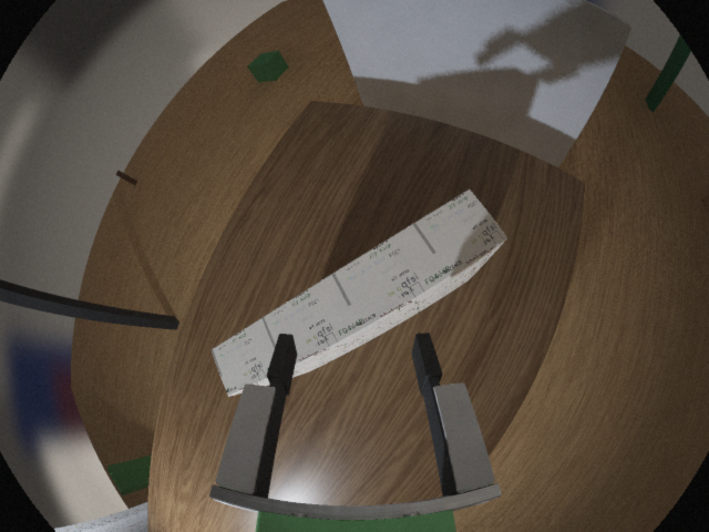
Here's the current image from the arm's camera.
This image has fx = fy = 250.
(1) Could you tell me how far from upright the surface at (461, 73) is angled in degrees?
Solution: 0
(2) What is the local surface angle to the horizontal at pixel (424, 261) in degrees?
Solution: 0
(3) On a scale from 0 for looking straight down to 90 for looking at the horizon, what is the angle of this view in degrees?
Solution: 21
